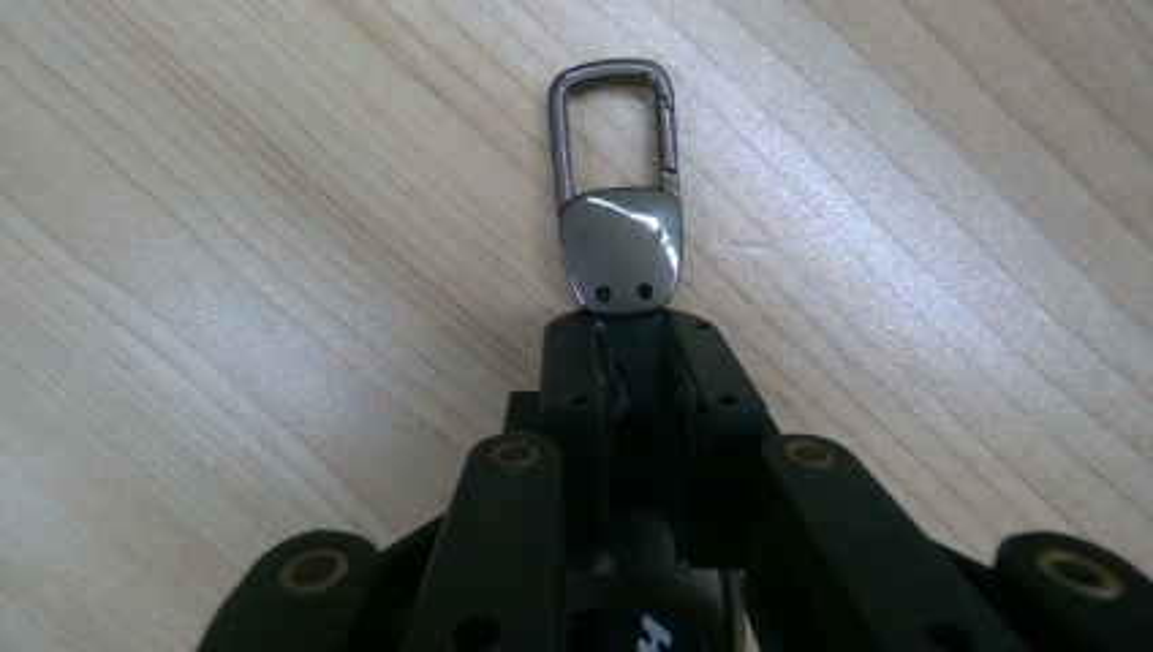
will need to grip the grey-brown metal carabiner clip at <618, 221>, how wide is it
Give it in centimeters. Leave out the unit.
2.1
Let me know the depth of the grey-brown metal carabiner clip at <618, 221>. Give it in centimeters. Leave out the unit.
8.2
